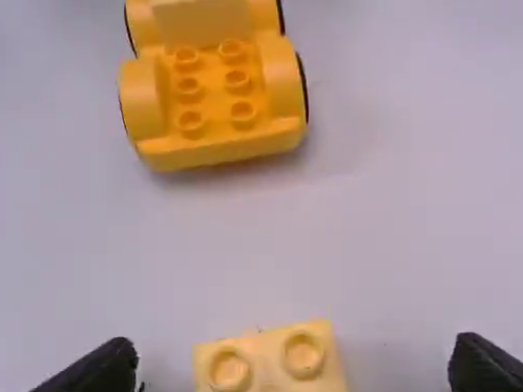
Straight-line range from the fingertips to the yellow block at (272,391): 1.0cm.
